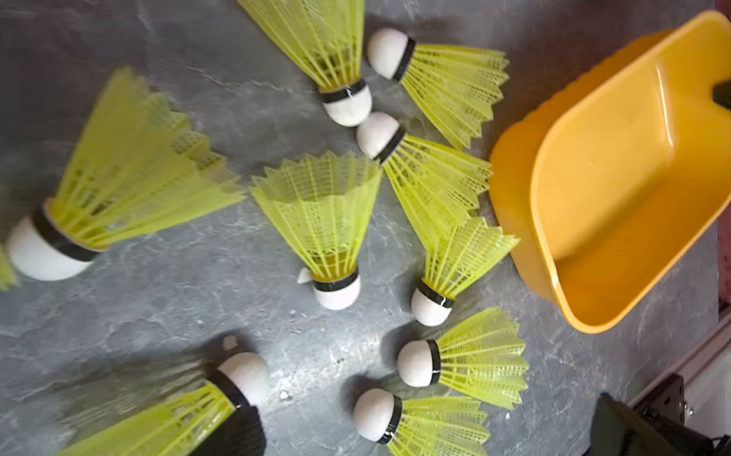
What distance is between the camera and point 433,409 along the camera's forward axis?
10.15 inches

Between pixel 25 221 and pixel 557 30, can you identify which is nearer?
pixel 25 221

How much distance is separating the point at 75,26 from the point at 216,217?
0.094 metres

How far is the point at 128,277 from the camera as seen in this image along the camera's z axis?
8.02 inches

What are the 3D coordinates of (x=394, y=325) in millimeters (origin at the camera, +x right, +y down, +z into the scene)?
(22, 60, 271)

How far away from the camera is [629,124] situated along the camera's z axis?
34.4 cm

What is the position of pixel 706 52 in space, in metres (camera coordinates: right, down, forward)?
(0.292, -0.140, 0.289)

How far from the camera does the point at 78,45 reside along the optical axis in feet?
0.606

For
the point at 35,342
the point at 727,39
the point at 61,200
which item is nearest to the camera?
the point at 61,200

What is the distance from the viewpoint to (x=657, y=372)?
0.452m

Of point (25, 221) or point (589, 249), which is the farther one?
point (589, 249)

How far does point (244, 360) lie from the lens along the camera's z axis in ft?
0.699

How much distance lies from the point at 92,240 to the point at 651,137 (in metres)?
0.444

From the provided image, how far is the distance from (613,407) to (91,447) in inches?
7.48

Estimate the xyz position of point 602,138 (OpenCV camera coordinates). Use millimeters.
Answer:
(221, -78, 336)

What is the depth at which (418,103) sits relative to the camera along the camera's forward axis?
9.63 inches

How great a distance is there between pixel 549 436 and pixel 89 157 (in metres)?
0.395

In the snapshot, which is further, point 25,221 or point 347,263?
point 347,263

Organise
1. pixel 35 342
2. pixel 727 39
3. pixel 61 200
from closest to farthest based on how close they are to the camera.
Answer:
1. pixel 61 200
2. pixel 35 342
3. pixel 727 39

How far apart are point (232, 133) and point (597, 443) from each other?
0.650 feet

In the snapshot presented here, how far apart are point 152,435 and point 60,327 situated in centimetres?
5.9

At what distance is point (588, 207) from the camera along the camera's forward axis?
34.7 cm

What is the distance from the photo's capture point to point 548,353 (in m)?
0.350
